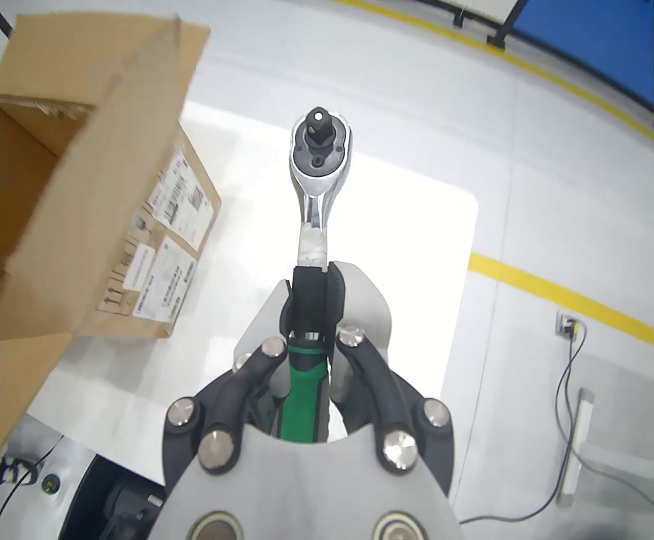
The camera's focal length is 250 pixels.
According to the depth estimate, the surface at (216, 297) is 37.3 centimetres from the camera.
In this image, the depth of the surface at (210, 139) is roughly 44.1 centimetres.
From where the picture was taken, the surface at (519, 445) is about 85.6 centimetres away.
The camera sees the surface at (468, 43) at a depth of 153.2 centimetres.
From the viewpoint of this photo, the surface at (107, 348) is 34.5 centimetres away.
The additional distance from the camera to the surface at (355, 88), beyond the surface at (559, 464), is 53.6 centimetres.
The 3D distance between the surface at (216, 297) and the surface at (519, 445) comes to 118.9 centimetres.
